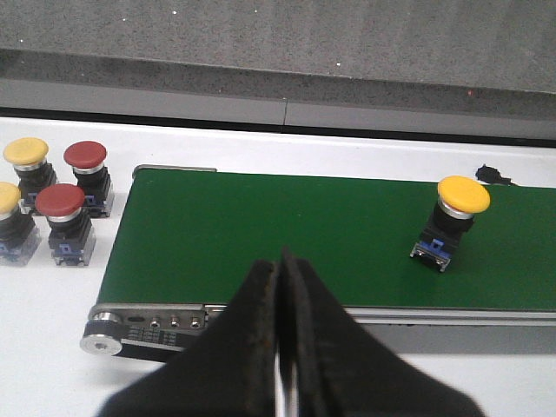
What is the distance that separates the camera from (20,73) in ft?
1.725

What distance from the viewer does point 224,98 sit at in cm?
56.7

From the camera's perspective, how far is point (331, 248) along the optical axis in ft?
1.210

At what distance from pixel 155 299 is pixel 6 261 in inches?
7.24

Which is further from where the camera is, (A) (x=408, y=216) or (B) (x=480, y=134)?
(B) (x=480, y=134)

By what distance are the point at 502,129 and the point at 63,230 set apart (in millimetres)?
582

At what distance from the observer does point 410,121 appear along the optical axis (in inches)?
23.98

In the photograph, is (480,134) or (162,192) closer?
(162,192)

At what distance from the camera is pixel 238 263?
13.66 inches

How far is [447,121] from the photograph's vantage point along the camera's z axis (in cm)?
61.1

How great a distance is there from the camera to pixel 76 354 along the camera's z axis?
0.347m

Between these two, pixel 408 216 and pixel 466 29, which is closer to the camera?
pixel 408 216

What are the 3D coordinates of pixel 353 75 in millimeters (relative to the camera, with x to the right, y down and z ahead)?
(96, -149, 550)

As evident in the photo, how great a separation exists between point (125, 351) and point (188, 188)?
152 millimetres

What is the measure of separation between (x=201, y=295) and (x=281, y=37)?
1.370 feet

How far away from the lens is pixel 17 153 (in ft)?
1.321

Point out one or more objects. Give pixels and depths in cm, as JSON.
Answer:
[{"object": "white table", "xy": [69, 304], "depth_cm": 37.7}]

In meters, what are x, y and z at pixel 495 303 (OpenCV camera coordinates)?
(0.173, 0.090, 0.345)
